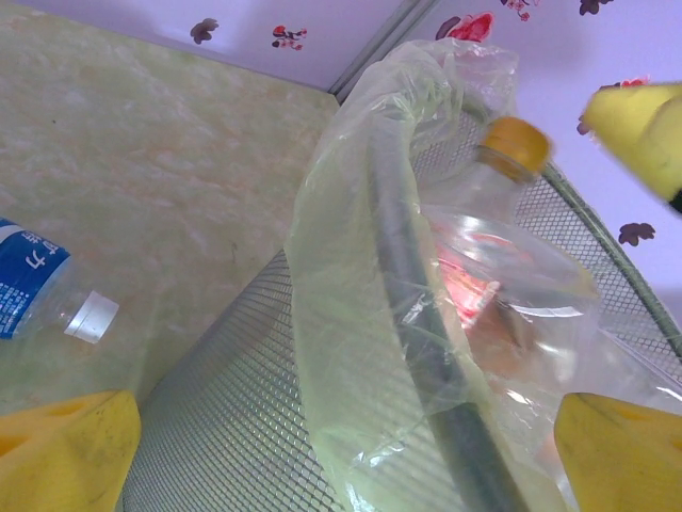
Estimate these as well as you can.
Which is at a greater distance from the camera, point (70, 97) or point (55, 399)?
Point (70, 97)
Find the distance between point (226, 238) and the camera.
17.2 inches
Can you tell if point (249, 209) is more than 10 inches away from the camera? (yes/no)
Yes
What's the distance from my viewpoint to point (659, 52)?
20.8 inches
